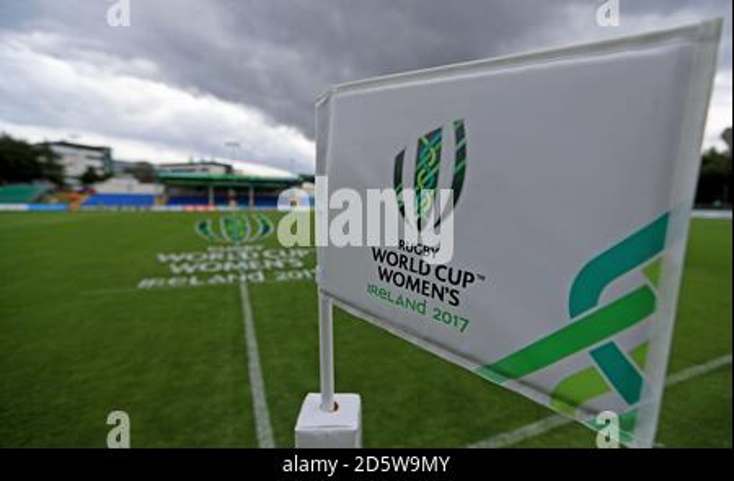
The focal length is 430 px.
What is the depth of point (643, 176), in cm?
42.0
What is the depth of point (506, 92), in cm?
49.9
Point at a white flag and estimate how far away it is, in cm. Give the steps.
Position in the image: (532, 212)
Edges: (340, 85), (672, 310)
Span in pixels = √((672 − 340)² + (310 − 85)²) = 401 px
Physical span ≈ 45.0 cm
Depth = focal length × physical span / span in pixels = 430 × 45.0 / 401 = 48.3 cm
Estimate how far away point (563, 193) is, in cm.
46.5
